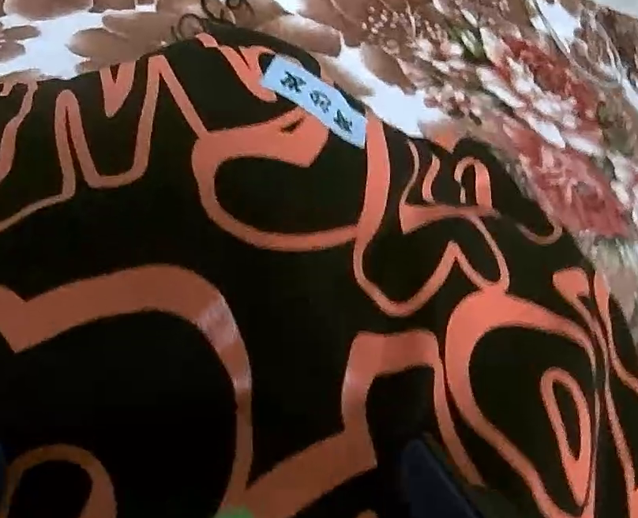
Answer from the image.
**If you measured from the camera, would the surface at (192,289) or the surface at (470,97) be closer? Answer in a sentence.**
Of the surface at (192,289) and the surface at (470,97), the one in front from the camera's view is the surface at (192,289).

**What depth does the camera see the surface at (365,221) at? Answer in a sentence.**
Measured from the camera, the surface at (365,221) is 178 mm away.

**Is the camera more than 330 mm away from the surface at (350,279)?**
No.

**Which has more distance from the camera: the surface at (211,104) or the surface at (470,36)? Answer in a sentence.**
Measured from the camera, the farther of the surface at (470,36) and the surface at (211,104) is the surface at (470,36).

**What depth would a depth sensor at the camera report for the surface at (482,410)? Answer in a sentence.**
The surface at (482,410) lies at roughly 141 mm from the camera.

